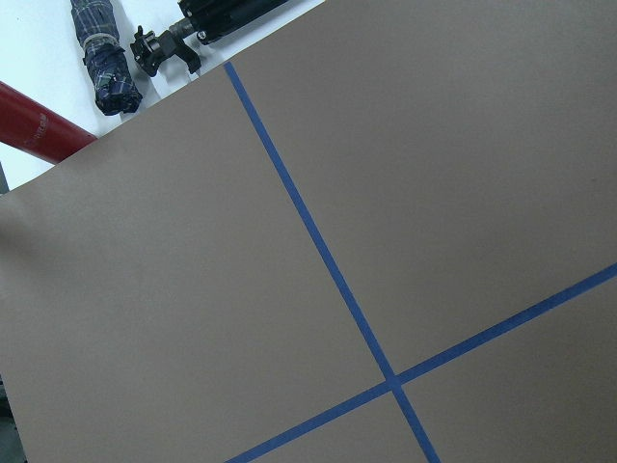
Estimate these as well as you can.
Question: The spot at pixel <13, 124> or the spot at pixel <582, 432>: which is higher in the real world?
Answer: spot at pixel <13, 124>

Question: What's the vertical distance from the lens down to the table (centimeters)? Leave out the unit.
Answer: 45.3

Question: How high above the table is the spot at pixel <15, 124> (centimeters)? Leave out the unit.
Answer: 4.4

